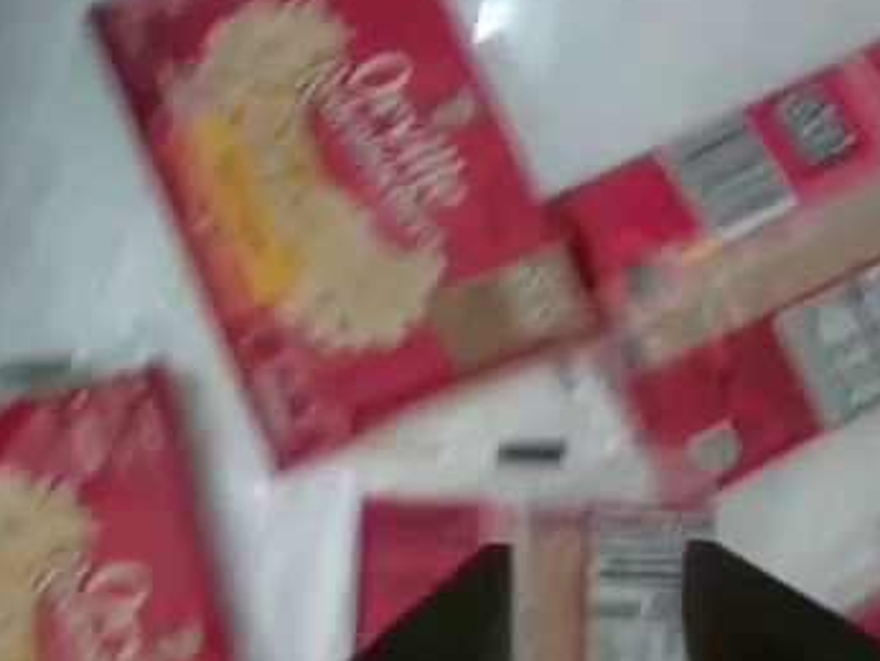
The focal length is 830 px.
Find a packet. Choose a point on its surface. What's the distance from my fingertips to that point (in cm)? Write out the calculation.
Where the fingertips would meet: at (602, 592), depth ≈ 11.0 cm
Packet: at (380, 252), depth ≈ 24.3 cm
Ahead = object depth − fingertip depth = 24.3 − 11.0 = 13.3 cm
Right of the fingertips ≈ -5.3 cm
Down from the fingertips ≈ -7.7 cm
Straight-line distance = √(ahead² + right² + down²) = √(13.3² + (-5.3)² + (-7.7)²) = 16.3 cm
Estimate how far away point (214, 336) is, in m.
0.254
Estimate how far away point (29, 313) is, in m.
0.254
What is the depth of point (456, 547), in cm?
24.1
